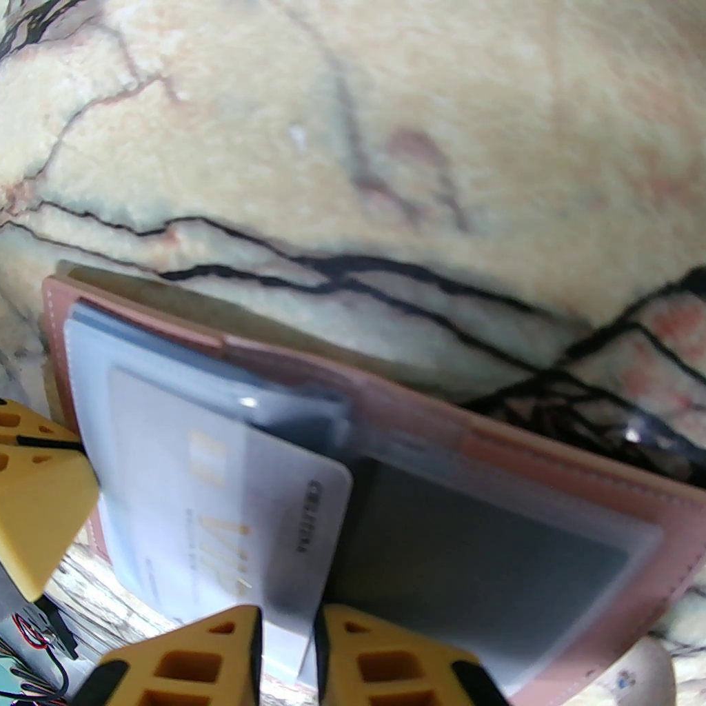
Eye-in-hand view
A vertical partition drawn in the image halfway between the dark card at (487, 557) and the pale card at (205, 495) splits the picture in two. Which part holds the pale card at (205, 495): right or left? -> Left.
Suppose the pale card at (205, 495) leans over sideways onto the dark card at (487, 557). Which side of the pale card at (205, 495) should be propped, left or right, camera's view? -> Right.
